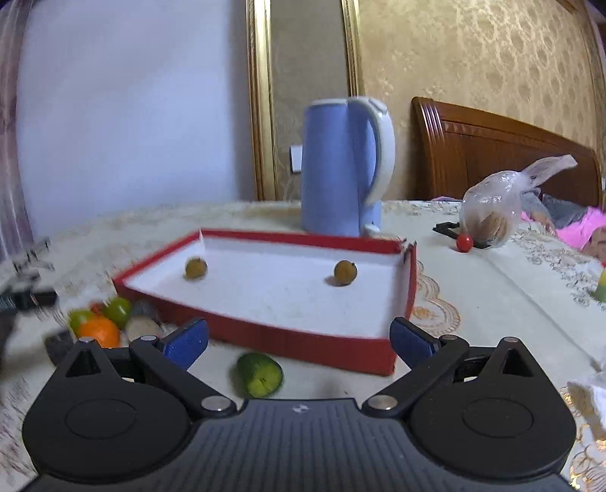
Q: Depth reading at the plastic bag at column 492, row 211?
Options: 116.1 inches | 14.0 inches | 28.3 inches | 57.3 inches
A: 14.0 inches
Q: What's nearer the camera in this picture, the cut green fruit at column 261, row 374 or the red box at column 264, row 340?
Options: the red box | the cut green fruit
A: the cut green fruit
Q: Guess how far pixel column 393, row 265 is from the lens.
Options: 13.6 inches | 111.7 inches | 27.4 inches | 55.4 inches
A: 13.6 inches
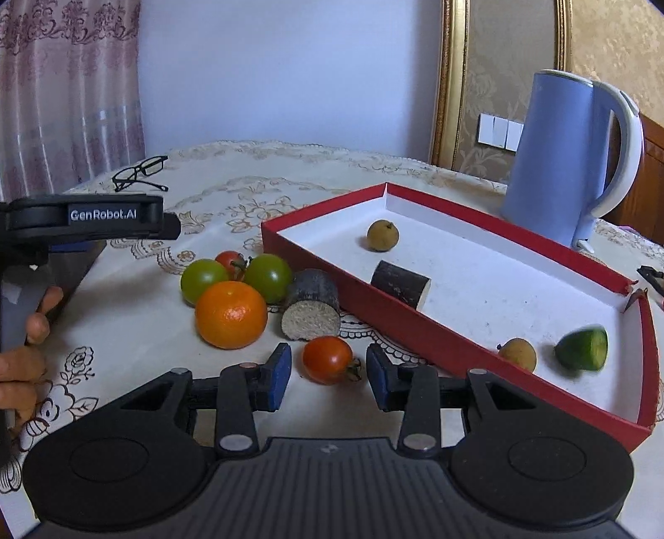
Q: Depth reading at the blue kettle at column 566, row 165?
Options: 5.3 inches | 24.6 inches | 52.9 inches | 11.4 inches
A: 11.4 inches
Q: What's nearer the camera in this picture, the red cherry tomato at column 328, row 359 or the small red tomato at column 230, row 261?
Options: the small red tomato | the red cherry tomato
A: the red cherry tomato
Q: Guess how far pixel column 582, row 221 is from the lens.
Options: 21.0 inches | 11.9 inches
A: 11.9 inches
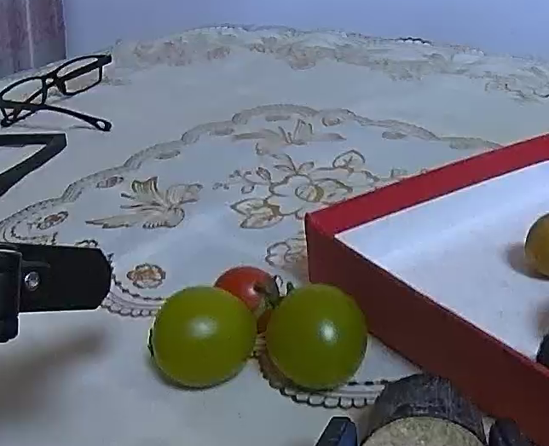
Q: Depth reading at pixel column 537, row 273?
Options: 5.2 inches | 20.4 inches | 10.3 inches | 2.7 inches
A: 10.3 inches
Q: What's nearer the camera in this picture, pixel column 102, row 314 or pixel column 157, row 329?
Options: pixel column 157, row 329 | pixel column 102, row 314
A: pixel column 157, row 329
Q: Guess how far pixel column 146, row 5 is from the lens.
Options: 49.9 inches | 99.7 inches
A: 49.9 inches
